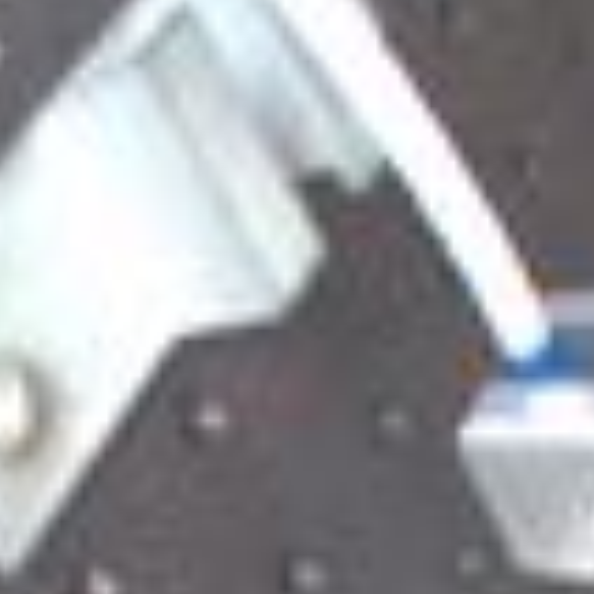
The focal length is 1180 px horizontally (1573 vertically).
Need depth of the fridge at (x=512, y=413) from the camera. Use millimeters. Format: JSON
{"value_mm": null}

Which is at less depth: the spot at pixel (x=16, y=453) or the spot at pixel (x=453, y=442)? Format: JSON
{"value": "spot at pixel (x=16, y=453)"}

Distance of the spot at pixel (x=5, y=106) relative to the spot at pixel (x=61, y=532)? Use millimeters. Format: JSON
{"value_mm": 47}

Depth of the metal bracket fixture at (x=84, y=274) from the viewer? Use millimeters. Format: JSON
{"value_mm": 168}

